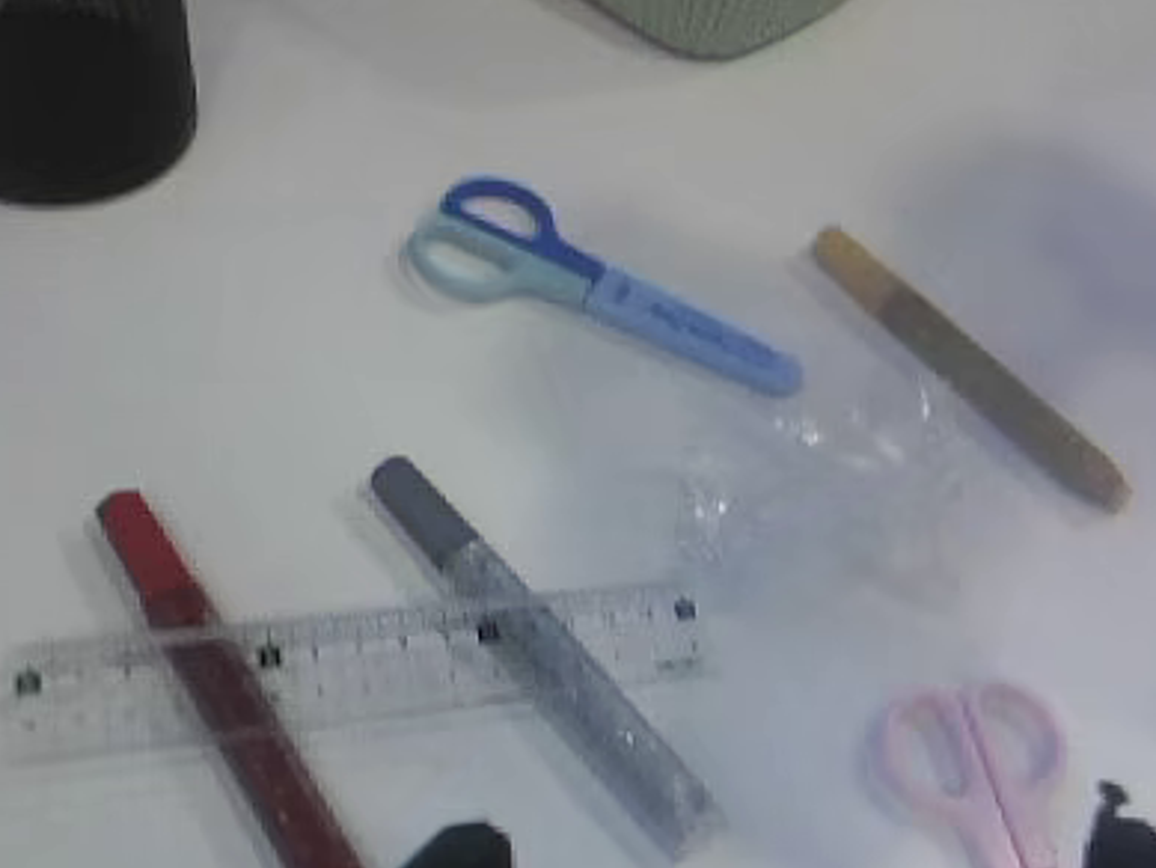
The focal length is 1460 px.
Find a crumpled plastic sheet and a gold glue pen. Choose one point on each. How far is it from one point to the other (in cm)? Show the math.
Crumpled plastic sheet: pixel (830, 486), depth ≈ 42.2 cm
Gold glue pen: pixel (967, 364), depth ≈ 45.6 cm
Offset across the image ≈ 5.9 cm
Depth offset = 45.6 − 42.2 = 3.4 cm
Straight-line distance = √(offset across the image² + depth offset²) = √(5.9² + 3.4²) = 6.8 cm
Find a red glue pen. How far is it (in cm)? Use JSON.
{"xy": [221, 708], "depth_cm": 33.1}
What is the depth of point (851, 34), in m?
0.552
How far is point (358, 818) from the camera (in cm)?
33.4
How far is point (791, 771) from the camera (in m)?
0.367
